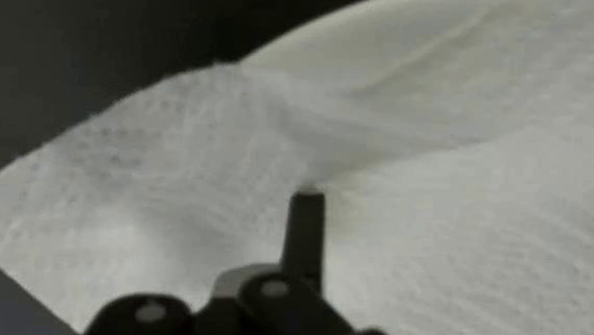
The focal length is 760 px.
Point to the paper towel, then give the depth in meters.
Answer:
(501, 268), 0.168 meters

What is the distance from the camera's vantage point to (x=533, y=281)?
17.0cm

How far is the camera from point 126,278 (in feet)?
0.56

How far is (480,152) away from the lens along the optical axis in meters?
0.15

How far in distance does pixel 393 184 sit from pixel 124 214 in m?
0.06

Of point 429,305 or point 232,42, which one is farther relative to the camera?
point 429,305

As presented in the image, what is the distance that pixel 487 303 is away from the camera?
174mm

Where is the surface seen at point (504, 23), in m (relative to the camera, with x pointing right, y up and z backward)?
(0.037, 0.025, -0.132)

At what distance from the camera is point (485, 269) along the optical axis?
0.17 m

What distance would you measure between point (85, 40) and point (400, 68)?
61 millimetres

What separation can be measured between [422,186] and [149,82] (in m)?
0.06

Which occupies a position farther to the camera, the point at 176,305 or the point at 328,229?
the point at 328,229

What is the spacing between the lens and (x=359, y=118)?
146 mm

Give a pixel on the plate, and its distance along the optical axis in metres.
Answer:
(384, 33), 0.134 metres

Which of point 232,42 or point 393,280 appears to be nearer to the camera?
point 232,42

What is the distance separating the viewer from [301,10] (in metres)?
0.14

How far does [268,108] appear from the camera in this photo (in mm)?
147

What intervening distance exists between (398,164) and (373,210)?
0.01m

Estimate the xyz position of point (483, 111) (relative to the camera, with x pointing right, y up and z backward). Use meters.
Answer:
(0.036, 0.011, -0.144)
